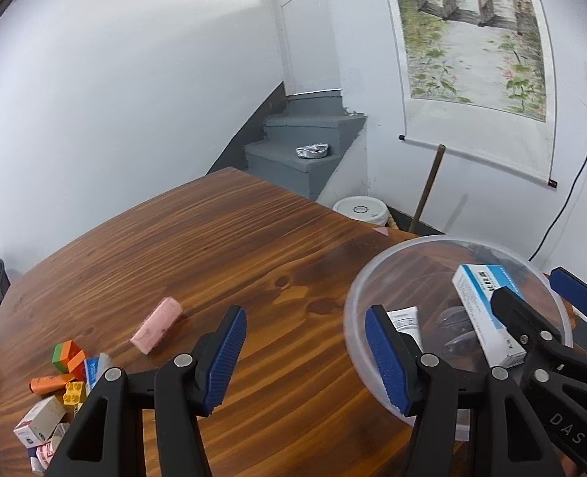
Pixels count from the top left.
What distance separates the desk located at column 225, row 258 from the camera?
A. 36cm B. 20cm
A
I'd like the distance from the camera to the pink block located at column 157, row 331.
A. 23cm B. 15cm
A
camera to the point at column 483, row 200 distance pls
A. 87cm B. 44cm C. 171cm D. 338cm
A
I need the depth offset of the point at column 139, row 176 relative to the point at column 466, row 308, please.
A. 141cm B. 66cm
A
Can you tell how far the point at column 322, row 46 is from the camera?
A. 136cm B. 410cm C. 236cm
A
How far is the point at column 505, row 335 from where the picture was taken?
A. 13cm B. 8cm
A
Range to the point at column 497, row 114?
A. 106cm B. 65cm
B
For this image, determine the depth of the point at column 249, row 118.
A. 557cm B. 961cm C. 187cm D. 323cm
C
